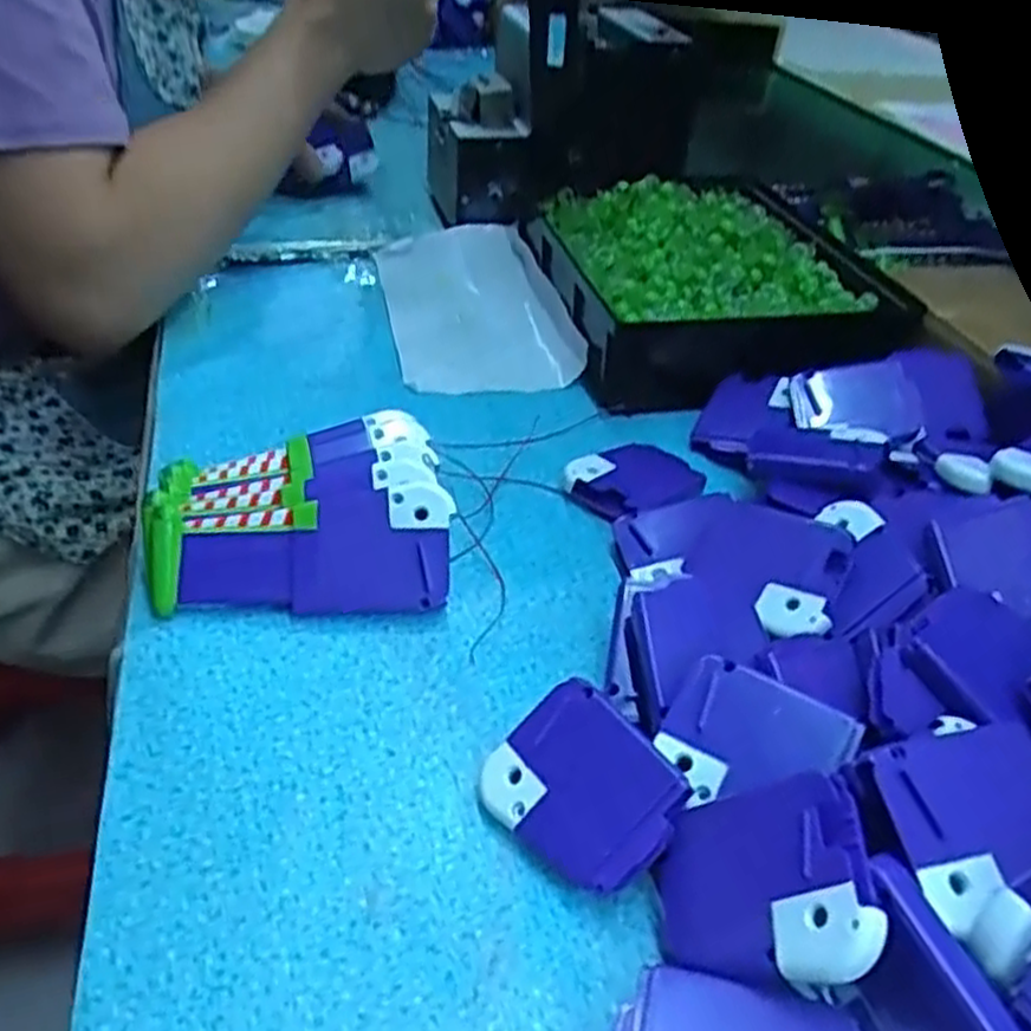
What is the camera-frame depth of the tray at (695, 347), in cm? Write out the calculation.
Opposite edges: (591, 393), (917, 301)
Actual size parallel to the image plane ≈ 21.7 cm
Size in pixels = √((917 - 591)² + (393 - 301)²) = 339 px
Focal length ≈ 910 px
Depth = focal length · actual size / size in pixels = 910 · 21.7 / 339 = 58.3 cm
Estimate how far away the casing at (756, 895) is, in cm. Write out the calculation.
Opposite edges: (657, 926), (889, 926)
Actual size parallel to the image plane ≈ 6.4 cm
Size in pixels = 889 - 657 = 232 px
Depth = focal length · actual size / size in pixels = 910 · 6.4 / 232 = 25.1 cm
